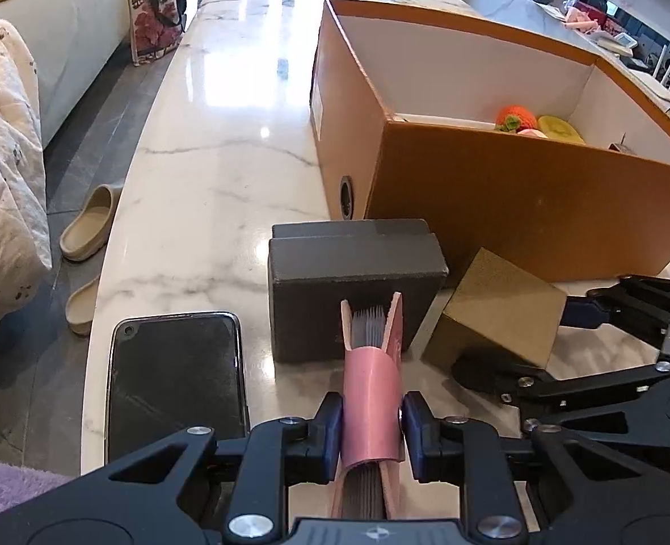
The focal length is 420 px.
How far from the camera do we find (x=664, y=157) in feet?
0.93

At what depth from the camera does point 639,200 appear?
223mm

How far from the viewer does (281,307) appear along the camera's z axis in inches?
6.95

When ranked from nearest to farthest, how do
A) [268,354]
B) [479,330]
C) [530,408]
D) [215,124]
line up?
[530,408] < [479,330] < [268,354] < [215,124]

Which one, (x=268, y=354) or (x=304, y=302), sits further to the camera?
(x=268, y=354)

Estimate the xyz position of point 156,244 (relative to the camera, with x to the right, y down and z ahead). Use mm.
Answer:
(-121, -20, 270)

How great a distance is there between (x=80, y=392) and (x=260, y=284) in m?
0.52

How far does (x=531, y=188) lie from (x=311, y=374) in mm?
155

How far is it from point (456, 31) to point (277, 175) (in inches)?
8.14

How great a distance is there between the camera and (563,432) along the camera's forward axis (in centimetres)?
8.3

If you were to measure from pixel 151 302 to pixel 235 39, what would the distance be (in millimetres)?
428

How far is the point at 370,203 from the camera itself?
0.658 feet

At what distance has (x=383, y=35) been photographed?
0.33 m

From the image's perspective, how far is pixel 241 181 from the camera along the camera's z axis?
0.32 m

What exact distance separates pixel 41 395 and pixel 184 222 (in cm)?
53.2

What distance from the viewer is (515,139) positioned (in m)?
0.18

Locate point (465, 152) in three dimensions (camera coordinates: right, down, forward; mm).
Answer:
(59, -56, 184)

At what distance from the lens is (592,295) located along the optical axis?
0.21m

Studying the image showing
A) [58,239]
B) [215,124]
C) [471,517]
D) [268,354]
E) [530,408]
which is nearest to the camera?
[471,517]

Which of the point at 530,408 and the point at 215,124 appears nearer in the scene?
the point at 530,408

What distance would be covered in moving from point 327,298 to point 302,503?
97 mm

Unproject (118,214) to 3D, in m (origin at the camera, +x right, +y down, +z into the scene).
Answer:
(-0.162, -0.044, 0.285)
